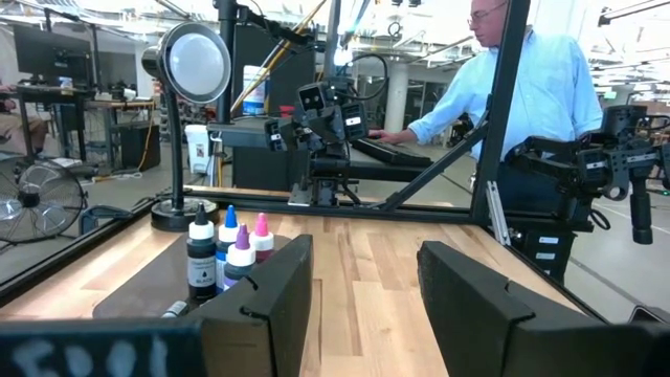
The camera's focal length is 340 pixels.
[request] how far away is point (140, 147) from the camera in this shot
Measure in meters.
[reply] 3.477 m from the camera.
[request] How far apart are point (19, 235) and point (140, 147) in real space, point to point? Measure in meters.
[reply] ~2.011 m
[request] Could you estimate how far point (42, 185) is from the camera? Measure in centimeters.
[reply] Looks like 174.0 cm.
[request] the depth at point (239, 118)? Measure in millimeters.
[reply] Maybe 1159 mm.
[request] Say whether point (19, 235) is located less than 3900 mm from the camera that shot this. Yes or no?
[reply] Yes
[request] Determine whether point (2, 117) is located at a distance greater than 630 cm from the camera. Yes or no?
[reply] No
